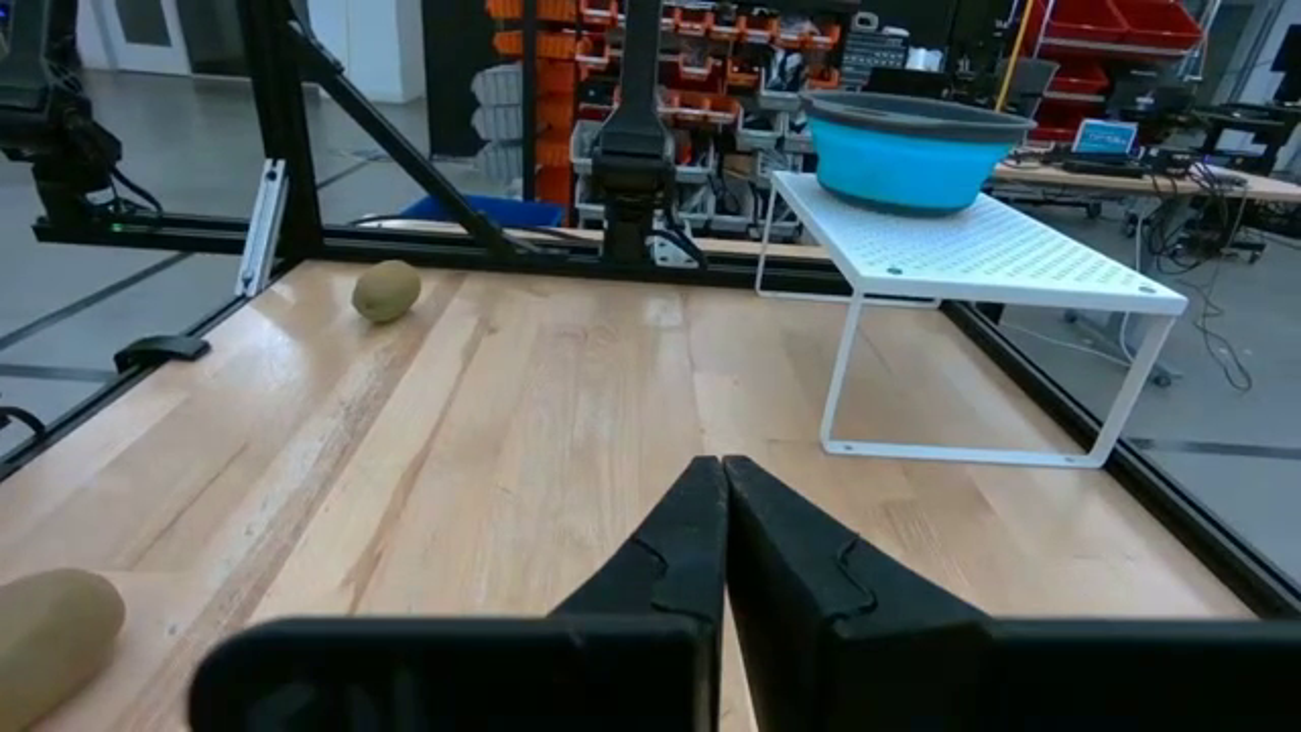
Q1. Can the hand, opened 30 mm, get around the kiwi @ (387, 293)? Answer yes or no.
A1. No

Q2. Which one is more in the foreground, the kiwi @ (387, 293) or the white perforated stand @ (982, 255)? Answer in a sentence.
A2. Of the two, the kiwi @ (387, 293) and the white perforated stand @ (982, 255), the one nearest the camera is the white perforated stand.

Q3. Determine the distance from the kiwi @ (387, 293) to the white perforated stand @ (982, 255). Answer in a sentence.
A3. The vector from the kiwi @ (387, 293) to the white perforated stand @ (982, 255) has a length of 494 mm.

